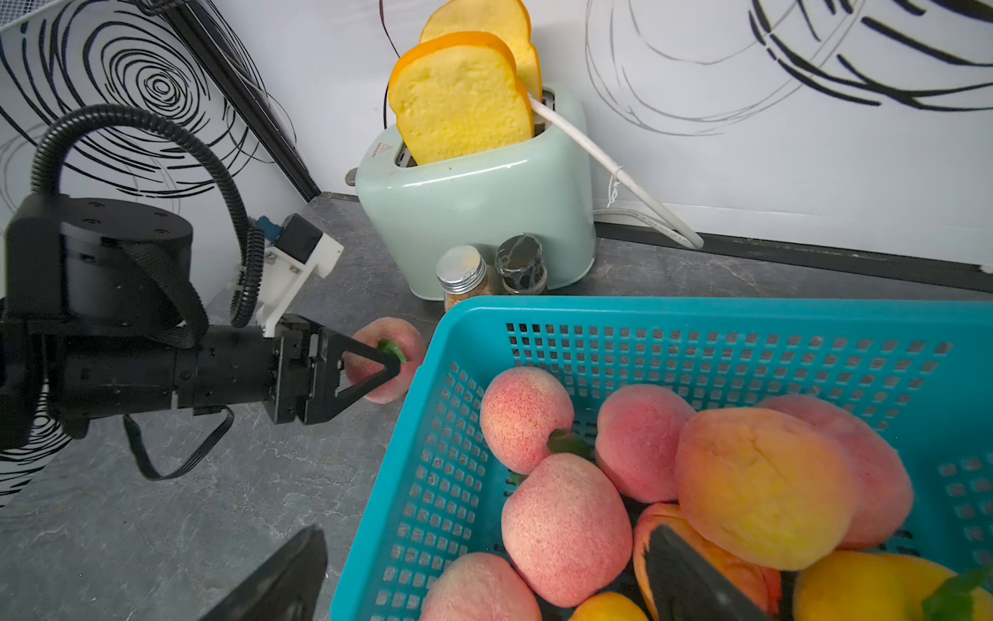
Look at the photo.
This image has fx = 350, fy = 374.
**Question:** Should the hand be moved left or right to match up with the peach @ 415,343?
A) left B) right
**Answer:** A) left

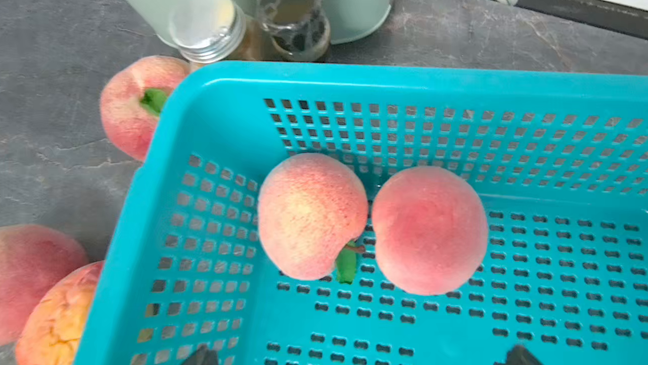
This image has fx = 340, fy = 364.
**Question:** Should the hand be moved left or right to match up with the leafed peach?
A) left B) right
**Answer:** A) left

